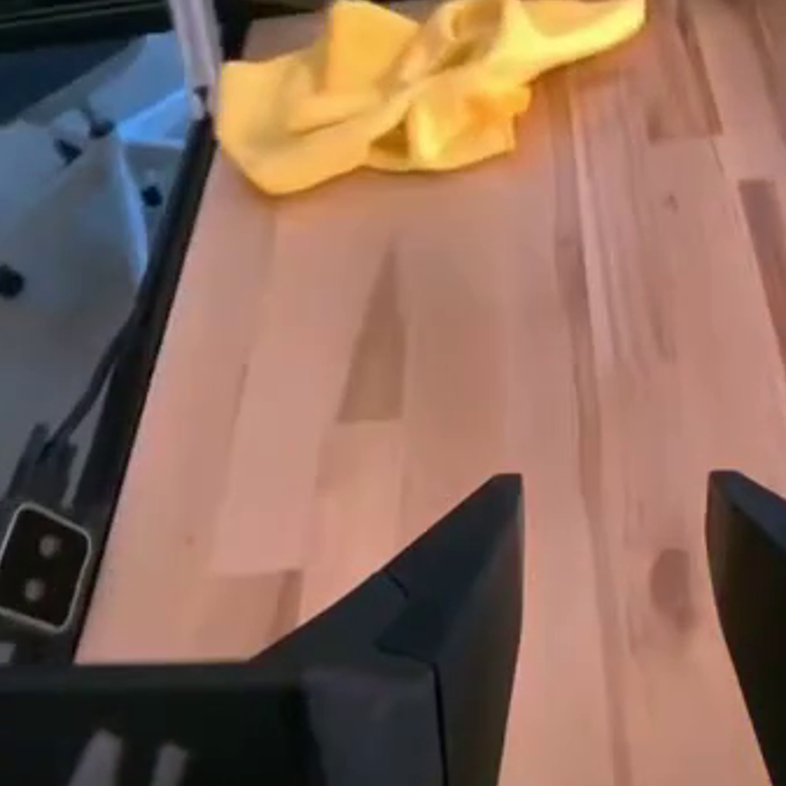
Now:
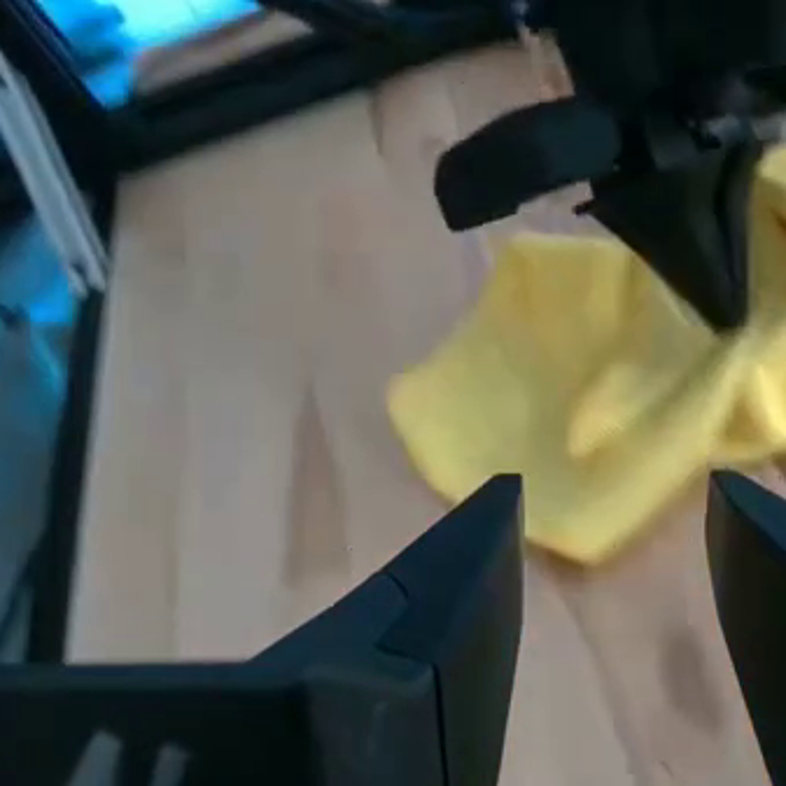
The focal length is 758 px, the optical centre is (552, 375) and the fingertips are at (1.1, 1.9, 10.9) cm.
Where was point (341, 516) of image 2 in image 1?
[400, 371]
